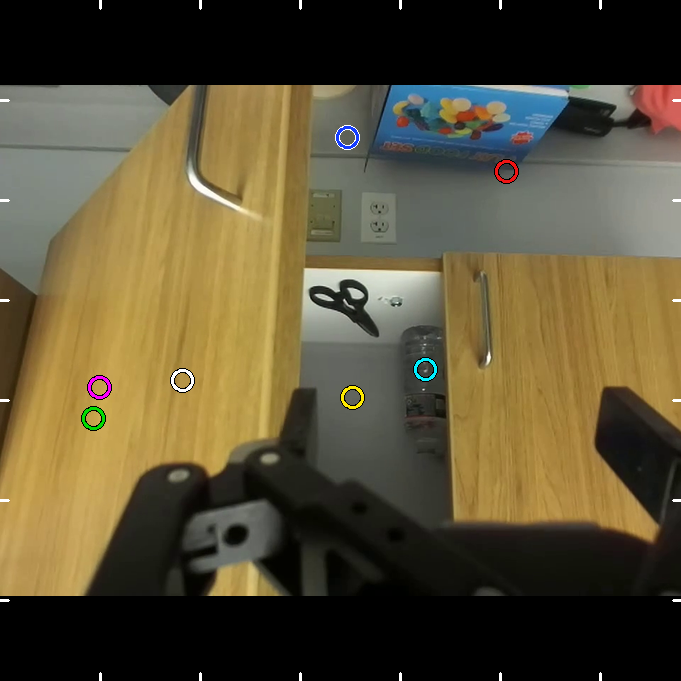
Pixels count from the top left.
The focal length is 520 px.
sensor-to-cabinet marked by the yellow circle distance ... 82.9 centimeters
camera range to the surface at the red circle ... 104.7 centimeters
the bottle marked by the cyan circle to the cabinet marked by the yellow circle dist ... 13.0 centimeters
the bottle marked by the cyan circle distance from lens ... 77.5 centimeters
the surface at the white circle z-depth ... 27.0 centimeters
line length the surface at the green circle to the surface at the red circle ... 94.3 centimeters
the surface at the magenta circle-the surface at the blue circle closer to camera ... The surface at the magenta circle
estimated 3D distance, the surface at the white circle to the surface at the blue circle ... 91.1 centimeters
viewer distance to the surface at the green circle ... 35.3 centimeters
